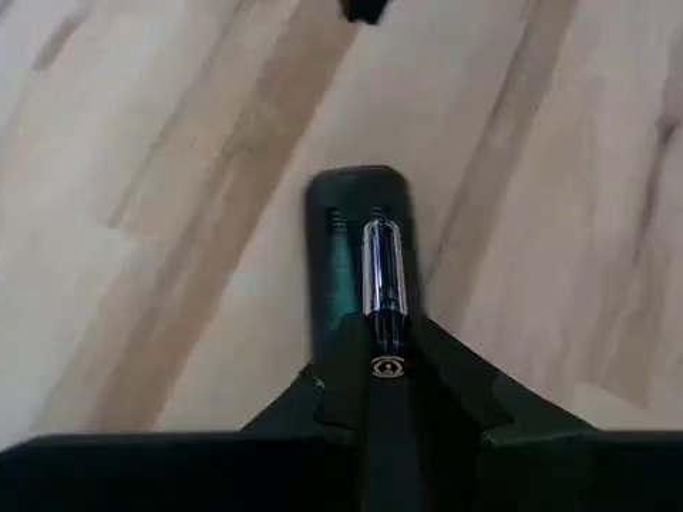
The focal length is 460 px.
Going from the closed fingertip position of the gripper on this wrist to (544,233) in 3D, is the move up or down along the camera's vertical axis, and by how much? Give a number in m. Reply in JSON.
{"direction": "up", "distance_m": 0.027}

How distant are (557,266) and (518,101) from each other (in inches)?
2.95

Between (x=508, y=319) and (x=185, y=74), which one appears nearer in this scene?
(x=508, y=319)

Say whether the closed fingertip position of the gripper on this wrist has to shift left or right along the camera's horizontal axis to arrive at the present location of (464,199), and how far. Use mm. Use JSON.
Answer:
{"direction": "right", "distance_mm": 38}

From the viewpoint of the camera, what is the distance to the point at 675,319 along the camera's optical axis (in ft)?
0.54

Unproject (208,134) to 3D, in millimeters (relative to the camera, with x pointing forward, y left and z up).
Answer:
(203, 58, 53)

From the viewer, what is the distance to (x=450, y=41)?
0.690 ft

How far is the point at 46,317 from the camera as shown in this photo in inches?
7.12

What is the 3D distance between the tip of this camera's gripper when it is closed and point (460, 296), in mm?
71

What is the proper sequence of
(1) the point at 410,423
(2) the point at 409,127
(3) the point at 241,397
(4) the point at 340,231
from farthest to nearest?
(2) the point at 409,127 > (3) the point at 241,397 > (4) the point at 340,231 > (1) the point at 410,423

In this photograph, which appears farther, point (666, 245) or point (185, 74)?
point (185, 74)

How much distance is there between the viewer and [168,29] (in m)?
0.23

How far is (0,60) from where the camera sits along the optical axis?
0.739ft

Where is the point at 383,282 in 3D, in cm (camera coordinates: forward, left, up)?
(10.7, -1.0, -0.6)

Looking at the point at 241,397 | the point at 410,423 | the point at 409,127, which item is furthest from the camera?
the point at 409,127

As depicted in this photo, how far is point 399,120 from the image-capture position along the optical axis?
199mm

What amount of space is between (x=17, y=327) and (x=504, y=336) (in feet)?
0.61

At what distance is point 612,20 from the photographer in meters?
0.21

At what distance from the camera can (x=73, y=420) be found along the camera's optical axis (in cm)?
16.7

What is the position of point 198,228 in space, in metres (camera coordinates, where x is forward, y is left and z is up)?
(0.189, 0.058, 0.011)

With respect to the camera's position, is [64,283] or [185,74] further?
[185,74]

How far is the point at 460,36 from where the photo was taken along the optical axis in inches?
8.32

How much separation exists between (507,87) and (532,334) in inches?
4.25

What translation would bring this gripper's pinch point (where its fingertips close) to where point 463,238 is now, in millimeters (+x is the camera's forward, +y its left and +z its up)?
(71, -36, 26)

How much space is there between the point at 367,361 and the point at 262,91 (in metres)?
0.17

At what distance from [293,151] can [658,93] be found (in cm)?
15.8

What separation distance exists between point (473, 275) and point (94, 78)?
19.4 centimetres
